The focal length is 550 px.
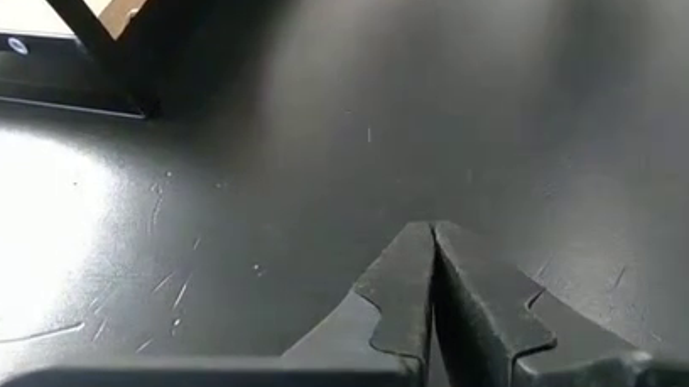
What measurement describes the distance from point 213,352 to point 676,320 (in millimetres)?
126

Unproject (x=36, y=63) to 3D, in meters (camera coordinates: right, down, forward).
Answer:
(-0.146, -0.062, 0.265)

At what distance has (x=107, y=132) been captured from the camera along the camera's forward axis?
22.7 cm

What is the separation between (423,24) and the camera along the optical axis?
0.216 m

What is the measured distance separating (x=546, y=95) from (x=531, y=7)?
46 mm

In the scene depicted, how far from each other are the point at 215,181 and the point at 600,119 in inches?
5.25

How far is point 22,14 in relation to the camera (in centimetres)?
20.6

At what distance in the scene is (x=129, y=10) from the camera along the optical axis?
20.6 centimetres

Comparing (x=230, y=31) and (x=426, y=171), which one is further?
(x=230, y=31)

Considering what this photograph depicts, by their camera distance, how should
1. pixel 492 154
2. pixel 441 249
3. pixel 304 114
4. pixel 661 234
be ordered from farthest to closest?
pixel 304 114, pixel 492 154, pixel 661 234, pixel 441 249

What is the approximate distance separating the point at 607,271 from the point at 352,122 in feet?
0.321

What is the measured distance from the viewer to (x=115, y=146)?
0.221 metres

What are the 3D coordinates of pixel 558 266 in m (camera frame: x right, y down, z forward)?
(0.060, 0.020, 0.151)

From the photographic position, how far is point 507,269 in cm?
8.2

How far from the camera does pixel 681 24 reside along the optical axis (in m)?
0.184

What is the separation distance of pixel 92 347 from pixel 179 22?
14.9 cm

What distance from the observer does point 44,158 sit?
0.227m

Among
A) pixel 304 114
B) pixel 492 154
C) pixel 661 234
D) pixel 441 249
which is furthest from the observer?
pixel 304 114

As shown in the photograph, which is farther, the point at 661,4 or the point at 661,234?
the point at 661,4

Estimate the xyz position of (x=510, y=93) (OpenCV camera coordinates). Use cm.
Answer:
(5.8, -3.5, 18.6)

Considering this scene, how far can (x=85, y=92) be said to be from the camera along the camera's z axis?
0.798 ft

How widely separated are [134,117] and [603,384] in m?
0.219

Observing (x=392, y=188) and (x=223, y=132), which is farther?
(x=223, y=132)
